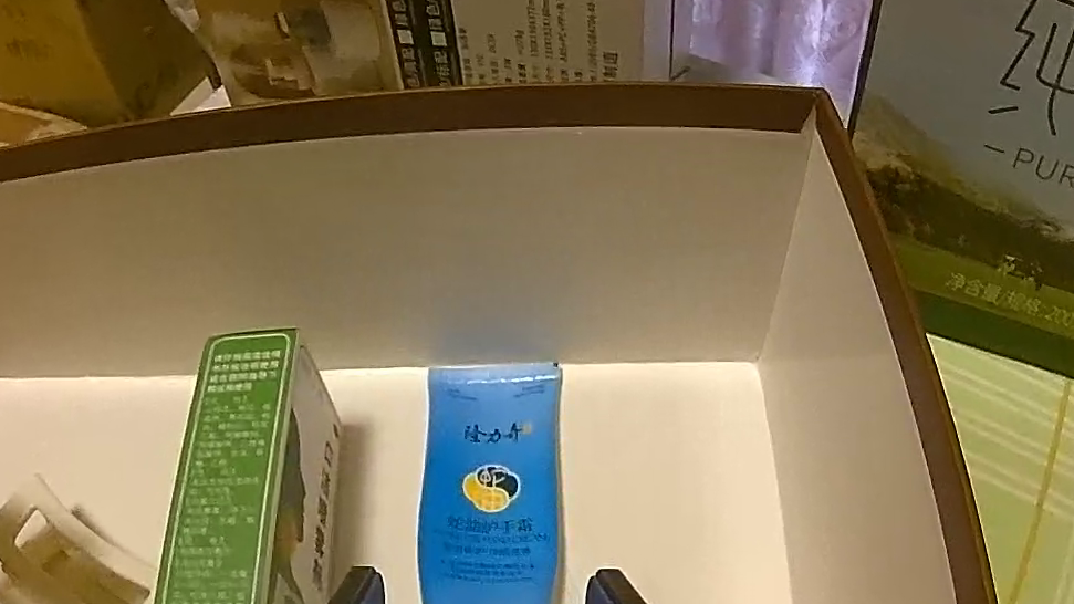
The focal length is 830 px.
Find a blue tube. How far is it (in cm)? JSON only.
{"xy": [489, 501], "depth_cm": 25.6}
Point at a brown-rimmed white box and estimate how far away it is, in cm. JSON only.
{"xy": [760, 456], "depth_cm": 26.4}
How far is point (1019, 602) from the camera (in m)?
0.224
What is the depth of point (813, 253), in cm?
21.2
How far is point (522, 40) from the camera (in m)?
0.265
